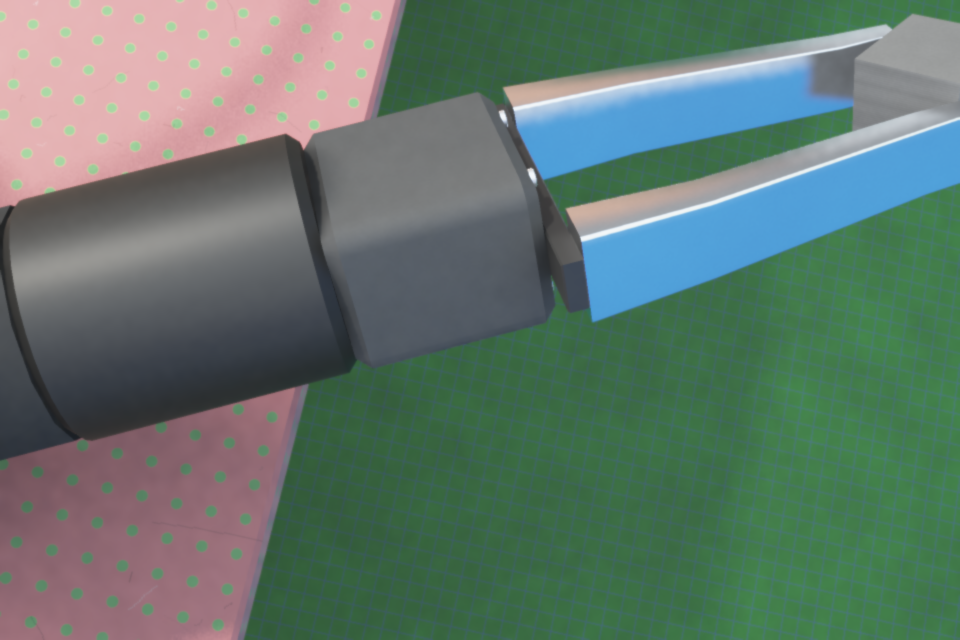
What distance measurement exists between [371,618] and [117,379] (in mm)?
741

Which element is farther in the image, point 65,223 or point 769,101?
point 769,101

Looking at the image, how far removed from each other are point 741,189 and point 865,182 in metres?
0.037

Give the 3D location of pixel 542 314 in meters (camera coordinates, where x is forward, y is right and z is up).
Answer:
(0.315, 0.017, 0.001)

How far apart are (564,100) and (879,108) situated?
0.089m

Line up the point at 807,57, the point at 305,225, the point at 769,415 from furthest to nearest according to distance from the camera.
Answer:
1. the point at 769,415
2. the point at 807,57
3. the point at 305,225

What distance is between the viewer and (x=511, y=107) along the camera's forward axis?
34.8 centimetres

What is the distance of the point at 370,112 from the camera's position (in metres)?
0.439

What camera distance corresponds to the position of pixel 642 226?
290 mm

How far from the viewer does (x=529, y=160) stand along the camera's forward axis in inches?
13.02

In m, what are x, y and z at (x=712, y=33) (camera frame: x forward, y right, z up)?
(1.132, 0.222, 0.274)

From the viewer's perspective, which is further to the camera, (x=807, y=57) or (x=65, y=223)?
(x=807, y=57)

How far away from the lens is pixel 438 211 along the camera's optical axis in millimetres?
292

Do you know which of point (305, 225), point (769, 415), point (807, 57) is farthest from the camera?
point (769, 415)

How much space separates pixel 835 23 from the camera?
1147mm

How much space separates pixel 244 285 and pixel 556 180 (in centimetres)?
81.6

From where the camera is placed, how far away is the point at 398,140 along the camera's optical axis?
0.321 metres

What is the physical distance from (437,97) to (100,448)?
2.420 ft

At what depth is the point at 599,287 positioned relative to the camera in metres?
0.297

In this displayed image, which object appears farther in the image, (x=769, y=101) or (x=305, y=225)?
(x=769, y=101)

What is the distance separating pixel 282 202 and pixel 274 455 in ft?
0.462

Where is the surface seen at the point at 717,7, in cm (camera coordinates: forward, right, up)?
(113.8, 22.8, 30.0)

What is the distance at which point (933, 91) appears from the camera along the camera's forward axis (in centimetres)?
31.7
